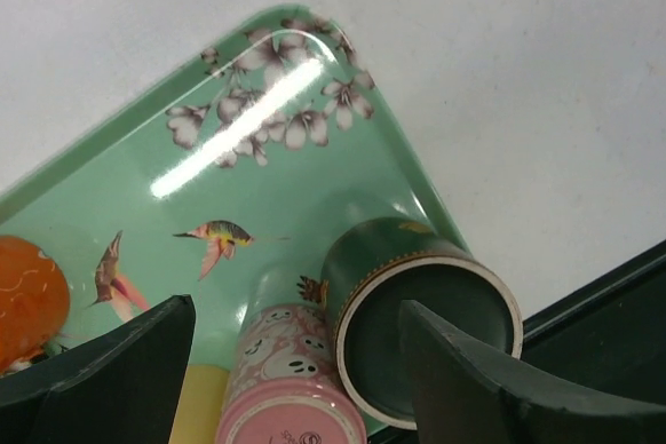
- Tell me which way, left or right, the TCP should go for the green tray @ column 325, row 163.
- Right, no doubt.
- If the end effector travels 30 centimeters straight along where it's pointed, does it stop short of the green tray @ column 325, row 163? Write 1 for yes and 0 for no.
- 0
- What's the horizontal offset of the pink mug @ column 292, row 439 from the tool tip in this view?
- 0.4 centimeters to the left, more or less.
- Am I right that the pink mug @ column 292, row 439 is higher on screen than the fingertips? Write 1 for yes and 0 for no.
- 0.
